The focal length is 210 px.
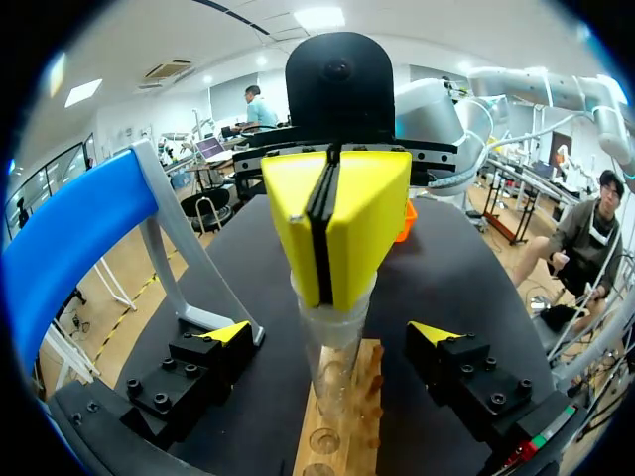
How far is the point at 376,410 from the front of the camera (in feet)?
0.546

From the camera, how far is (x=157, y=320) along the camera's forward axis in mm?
267

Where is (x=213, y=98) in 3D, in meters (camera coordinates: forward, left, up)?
(4.175, 3.212, 4.215)

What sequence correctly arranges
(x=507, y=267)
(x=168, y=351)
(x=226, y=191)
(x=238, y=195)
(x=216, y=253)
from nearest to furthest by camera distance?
(x=168, y=351)
(x=216, y=253)
(x=226, y=191)
(x=507, y=267)
(x=238, y=195)

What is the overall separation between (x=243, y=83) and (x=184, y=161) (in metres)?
3.416

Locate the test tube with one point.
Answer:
(333, 361)

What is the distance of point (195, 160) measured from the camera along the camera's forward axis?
82.37 inches

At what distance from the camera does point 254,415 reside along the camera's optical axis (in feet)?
0.569

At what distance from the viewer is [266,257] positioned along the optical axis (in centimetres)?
41.1

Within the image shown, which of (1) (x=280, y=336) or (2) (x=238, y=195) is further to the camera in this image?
(2) (x=238, y=195)

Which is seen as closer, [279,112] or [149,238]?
[149,238]

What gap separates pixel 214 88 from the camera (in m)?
3.983

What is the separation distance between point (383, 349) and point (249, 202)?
58.8 cm

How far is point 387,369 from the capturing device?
0.221 metres

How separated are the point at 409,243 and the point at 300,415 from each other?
384 mm

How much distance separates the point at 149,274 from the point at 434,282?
2261 mm

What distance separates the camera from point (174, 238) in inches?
6.35

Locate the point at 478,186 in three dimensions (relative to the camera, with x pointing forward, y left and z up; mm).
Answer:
(3158, -2889, 1168)
